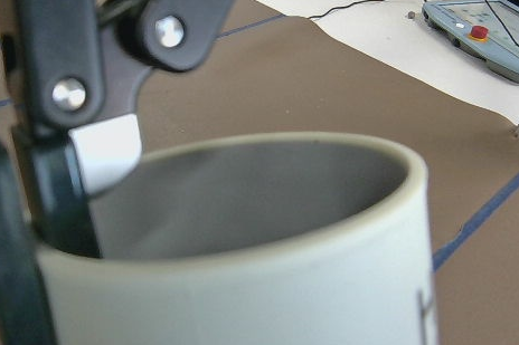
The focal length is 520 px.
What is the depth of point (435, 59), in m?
0.952
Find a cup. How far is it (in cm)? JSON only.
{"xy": [266, 254], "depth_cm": 7.7}
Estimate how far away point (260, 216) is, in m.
0.143
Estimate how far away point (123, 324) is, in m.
0.079
